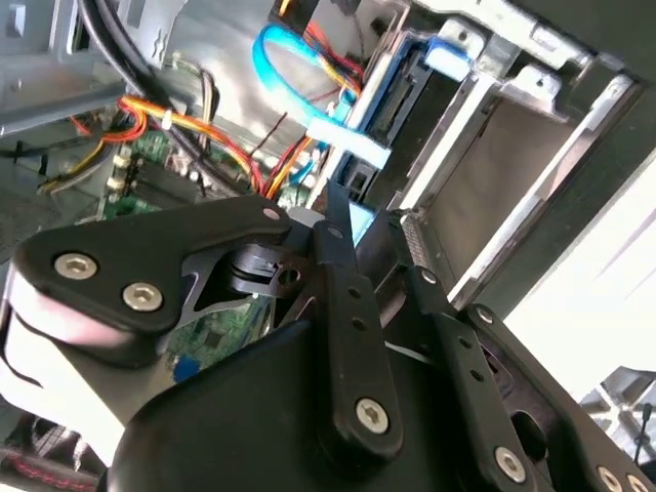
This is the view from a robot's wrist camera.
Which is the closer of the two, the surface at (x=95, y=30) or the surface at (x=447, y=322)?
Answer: The surface at (x=447, y=322).
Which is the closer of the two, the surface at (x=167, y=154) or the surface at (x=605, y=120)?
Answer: The surface at (x=605, y=120).
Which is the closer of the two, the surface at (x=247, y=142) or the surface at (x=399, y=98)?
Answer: The surface at (x=399, y=98).
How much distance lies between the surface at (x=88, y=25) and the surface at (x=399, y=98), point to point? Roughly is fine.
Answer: approx 6 inches
